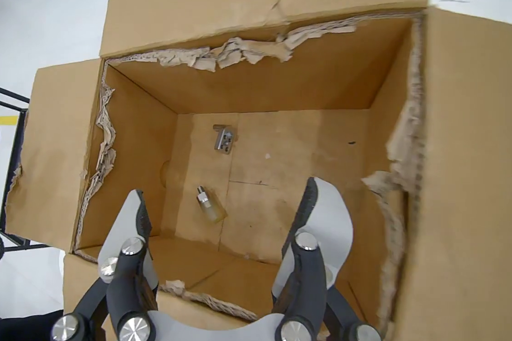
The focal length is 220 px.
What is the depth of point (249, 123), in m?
0.329
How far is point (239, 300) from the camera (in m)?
0.205
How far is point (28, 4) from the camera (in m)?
2.126
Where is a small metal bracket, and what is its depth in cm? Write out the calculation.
Location: (223, 138)
Endpoints: (224, 125), (224, 153)
Apparent span = 153 − 125 = 28 px
Actual span ≈ 4.1 cm
Distance = focal length × actual span / apparent span = 220 × 4.1 / 28 = 32.2 cm
